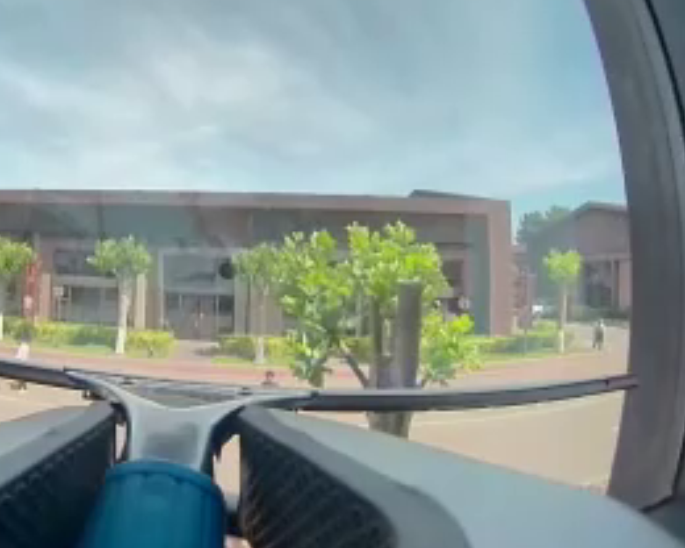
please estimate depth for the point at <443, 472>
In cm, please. 7.6 centimetres
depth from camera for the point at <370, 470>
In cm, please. 7.4 centimetres
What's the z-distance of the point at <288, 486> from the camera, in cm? 8.4 centimetres
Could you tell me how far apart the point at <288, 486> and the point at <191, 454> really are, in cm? 2.6 centimetres
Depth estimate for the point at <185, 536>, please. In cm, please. 7.6 centimetres
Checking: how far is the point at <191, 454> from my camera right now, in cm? 9.2 centimetres
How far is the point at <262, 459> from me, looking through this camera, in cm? 9.1 centimetres
